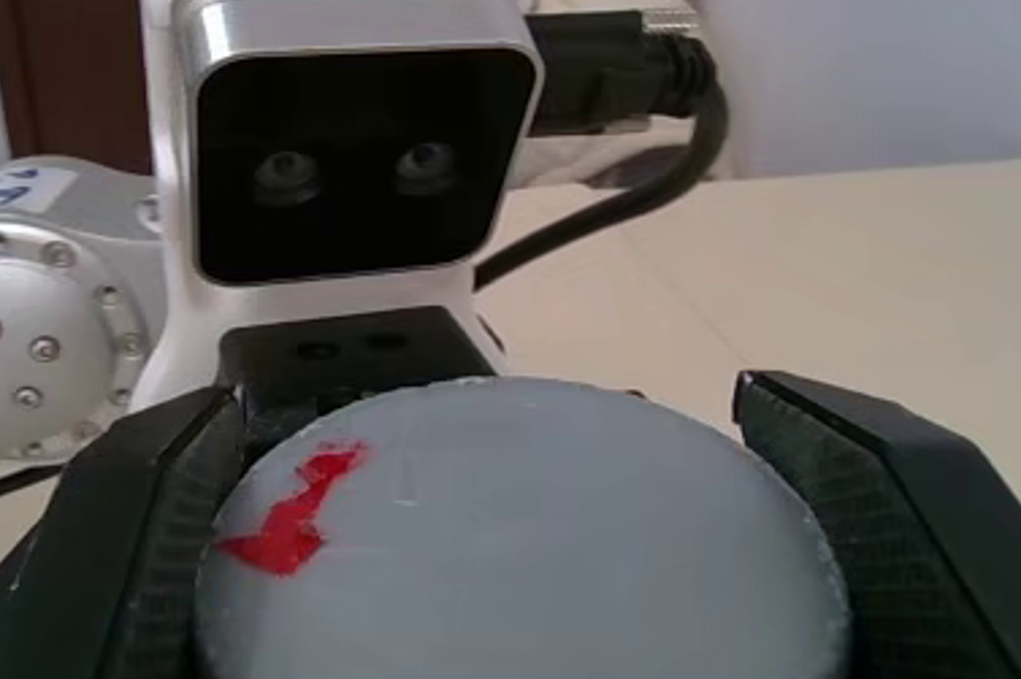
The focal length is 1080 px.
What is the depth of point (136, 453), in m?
0.079
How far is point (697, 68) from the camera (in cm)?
16.7
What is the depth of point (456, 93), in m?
0.132
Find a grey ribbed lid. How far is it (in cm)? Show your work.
Position in the image: (526, 623)
Endpoints: (201, 643), (846, 643)
Size in pixels = 846 - 201 = 645 px
True size ≈ 4.3 cm
Depth = focal length * true size / size in pixels = 1080 * 4.3 / 645 = 7.2 cm
